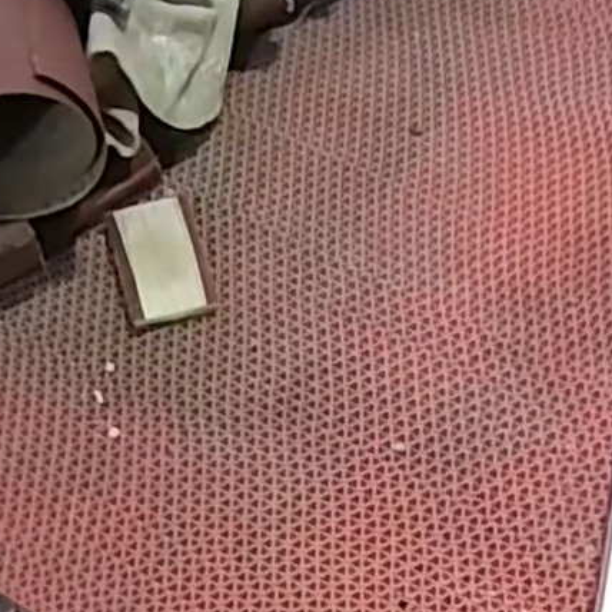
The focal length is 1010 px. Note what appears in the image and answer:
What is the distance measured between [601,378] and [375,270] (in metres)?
0.107

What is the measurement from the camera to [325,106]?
1.668ft

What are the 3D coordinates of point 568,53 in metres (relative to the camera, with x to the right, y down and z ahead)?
(0.128, -0.122, 0.524)

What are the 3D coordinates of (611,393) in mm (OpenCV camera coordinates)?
(126, 37, 422)

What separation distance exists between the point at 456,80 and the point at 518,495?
21.9 cm

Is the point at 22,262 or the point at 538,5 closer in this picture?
the point at 22,262

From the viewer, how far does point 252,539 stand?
0.385 m

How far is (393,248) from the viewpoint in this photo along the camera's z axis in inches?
18.28

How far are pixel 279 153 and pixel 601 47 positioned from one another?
16.9 cm

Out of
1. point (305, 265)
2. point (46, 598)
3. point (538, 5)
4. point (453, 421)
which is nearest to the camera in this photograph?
point (46, 598)

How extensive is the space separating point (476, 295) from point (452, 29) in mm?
159

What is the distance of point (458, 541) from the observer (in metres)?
0.386

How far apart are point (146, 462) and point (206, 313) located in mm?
74

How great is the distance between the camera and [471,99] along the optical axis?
20.08 inches

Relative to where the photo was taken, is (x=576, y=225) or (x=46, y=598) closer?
(x=46, y=598)

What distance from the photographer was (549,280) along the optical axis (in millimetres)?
451

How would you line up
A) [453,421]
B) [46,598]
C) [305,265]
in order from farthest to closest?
1. [305,265]
2. [453,421]
3. [46,598]

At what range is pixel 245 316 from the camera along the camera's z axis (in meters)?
0.443

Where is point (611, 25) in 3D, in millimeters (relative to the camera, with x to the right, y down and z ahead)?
(151, -137, 532)

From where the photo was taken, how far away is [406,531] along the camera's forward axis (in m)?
0.388

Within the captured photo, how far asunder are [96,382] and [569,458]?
0.651 ft

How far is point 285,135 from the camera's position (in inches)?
19.61

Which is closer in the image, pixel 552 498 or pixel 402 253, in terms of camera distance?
pixel 552 498
